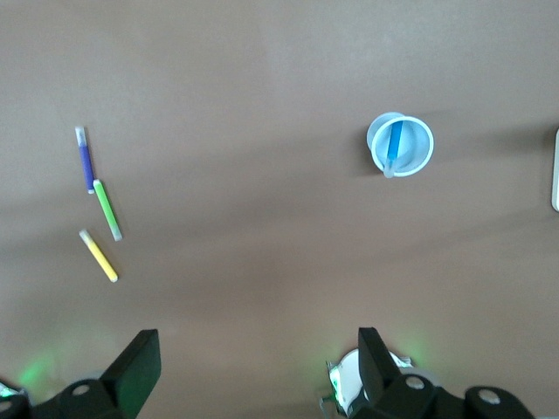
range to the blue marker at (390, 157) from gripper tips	421mm
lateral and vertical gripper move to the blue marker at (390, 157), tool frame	right: 182mm / up: 100mm
